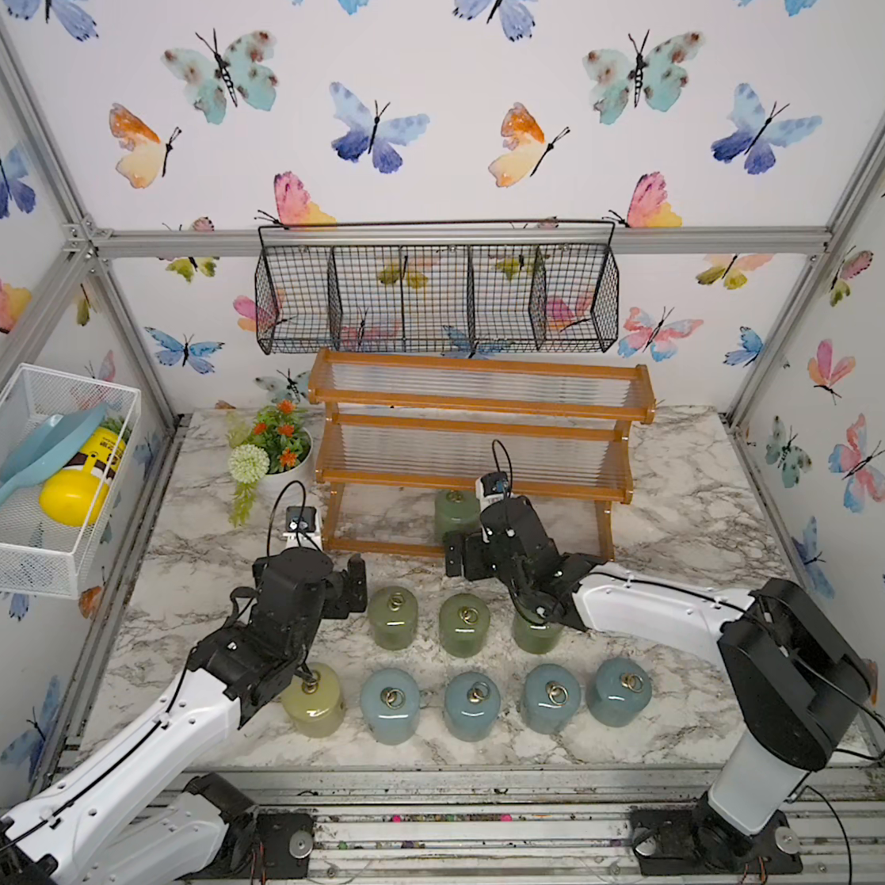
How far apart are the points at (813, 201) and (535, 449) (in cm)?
59.4
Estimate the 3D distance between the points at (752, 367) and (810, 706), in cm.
87.4
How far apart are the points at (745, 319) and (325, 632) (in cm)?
92.7
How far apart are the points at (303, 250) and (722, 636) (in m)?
0.80
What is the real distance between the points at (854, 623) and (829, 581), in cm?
7.8
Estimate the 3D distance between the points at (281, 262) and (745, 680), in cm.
85.2
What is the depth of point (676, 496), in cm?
111.2
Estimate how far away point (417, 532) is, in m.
1.06
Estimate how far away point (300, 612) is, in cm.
60.8
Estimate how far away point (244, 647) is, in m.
0.59
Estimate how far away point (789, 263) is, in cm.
100.5
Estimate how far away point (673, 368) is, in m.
1.17
